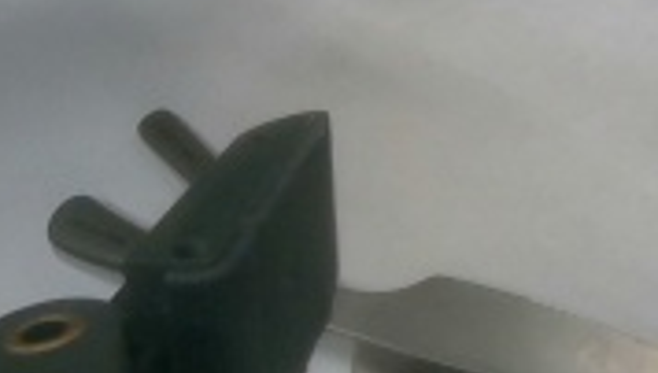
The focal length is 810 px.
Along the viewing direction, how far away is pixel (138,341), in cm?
I'd say 7 centimetres.
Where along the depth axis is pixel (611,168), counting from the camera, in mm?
The camera is 211 millimetres from pixel (611,168).
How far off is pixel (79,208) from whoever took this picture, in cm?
About 28 centimetres.
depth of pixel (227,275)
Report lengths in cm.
I'd say 7 centimetres.
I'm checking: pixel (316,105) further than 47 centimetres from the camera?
no
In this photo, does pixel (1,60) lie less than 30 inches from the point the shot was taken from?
yes
